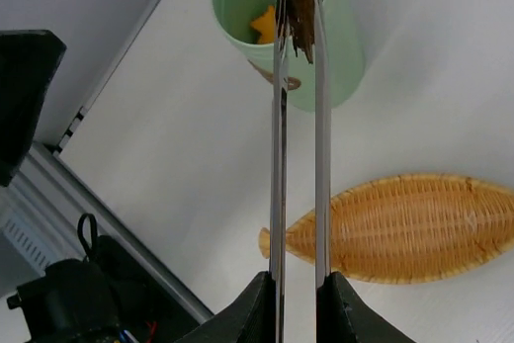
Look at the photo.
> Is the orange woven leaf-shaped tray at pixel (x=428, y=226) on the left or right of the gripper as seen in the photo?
Right.
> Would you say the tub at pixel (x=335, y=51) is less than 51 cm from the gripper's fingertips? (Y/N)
Y.
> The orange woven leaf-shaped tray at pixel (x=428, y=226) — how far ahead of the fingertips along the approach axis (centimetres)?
16.9 cm.
